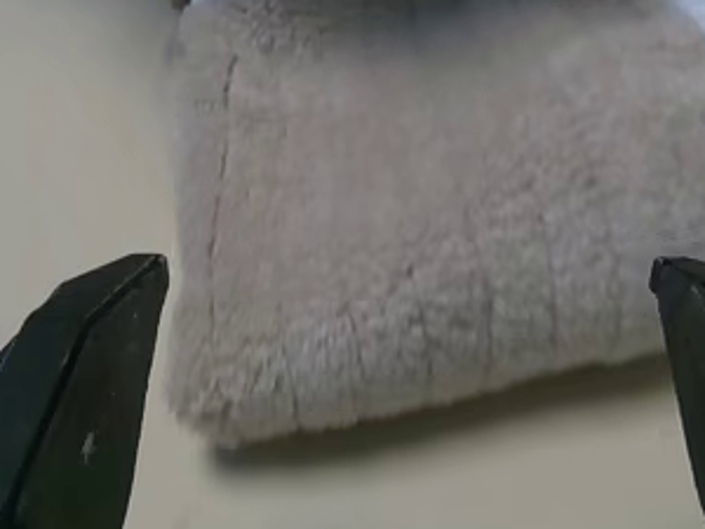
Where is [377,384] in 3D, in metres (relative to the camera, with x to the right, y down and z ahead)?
(0.005, 0.024, 0.184)

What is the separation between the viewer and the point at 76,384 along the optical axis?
3.56 inches

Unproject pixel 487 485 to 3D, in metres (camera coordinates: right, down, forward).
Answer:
(0.027, 0.045, 0.191)

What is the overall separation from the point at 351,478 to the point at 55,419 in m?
0.11

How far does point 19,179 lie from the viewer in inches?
9.60

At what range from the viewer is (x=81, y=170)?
0.809ft

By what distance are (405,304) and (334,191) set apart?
0.105 feet

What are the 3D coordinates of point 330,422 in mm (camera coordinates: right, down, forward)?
(-5, 32, 188)

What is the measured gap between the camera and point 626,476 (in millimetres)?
193

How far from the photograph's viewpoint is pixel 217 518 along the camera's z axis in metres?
0.18

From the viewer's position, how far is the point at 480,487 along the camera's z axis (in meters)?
0.19

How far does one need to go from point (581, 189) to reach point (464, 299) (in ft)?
0.11

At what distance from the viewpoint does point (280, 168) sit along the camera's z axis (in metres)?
0.20

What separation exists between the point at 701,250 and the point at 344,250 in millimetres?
71

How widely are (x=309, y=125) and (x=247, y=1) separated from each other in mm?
47

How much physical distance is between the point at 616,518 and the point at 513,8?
0.380ft

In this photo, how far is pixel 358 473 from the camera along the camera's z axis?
0.627 feet

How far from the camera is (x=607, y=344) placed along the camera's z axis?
19.1 centimetres
